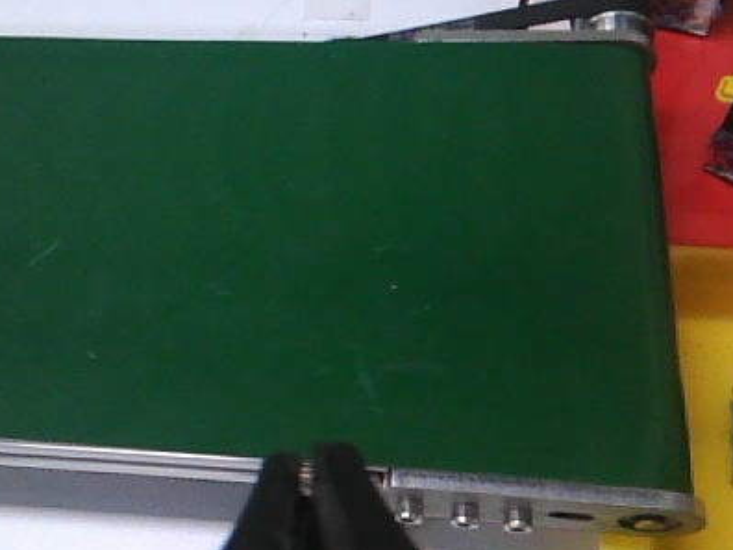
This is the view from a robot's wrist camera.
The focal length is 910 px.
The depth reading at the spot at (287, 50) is 31.2 centimetres.
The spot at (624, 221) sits 27.6 centimetres from the camera.
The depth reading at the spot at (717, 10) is 38.3 centimetres.
